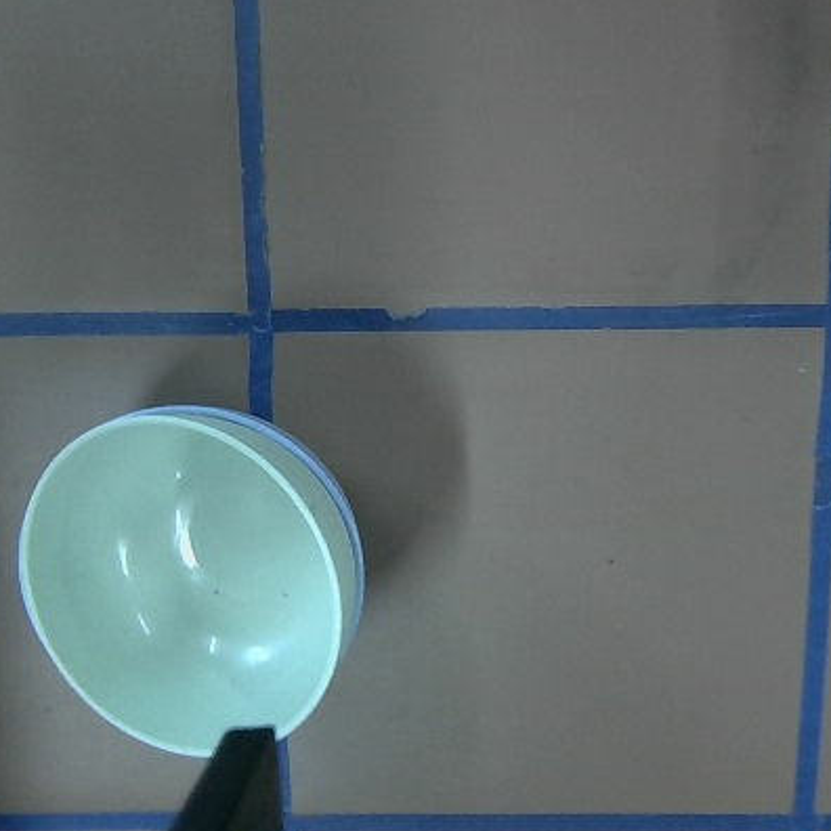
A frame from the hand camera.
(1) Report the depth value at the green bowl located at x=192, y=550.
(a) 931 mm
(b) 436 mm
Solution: b
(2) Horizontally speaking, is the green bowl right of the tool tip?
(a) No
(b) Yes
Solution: a
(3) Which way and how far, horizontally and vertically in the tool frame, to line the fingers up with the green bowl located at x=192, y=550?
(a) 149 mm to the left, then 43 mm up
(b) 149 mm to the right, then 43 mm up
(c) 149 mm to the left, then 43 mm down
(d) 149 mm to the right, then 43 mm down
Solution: c
